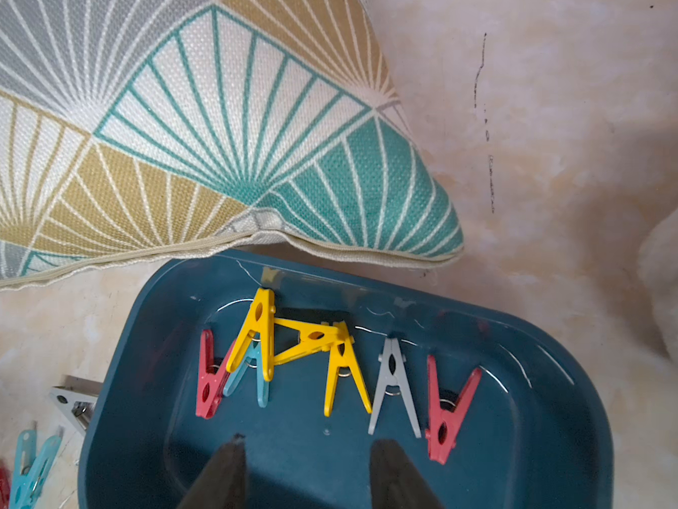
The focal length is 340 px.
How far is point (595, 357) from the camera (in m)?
0.204
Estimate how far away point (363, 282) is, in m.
0.181
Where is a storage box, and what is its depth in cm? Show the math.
Location: (549, 397)
Edge pixels: (95, 411), (610, 431)
Size in pixels = sqrt((610 - 95)^2 + (431 - 411)^2) = 515 px
Physical size ≈ 25.2 cm
Distance from the camera = focal length * physical size / size in pixels = 340 * 25.2 / 515 = 16.6 cm
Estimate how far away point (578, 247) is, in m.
0.222
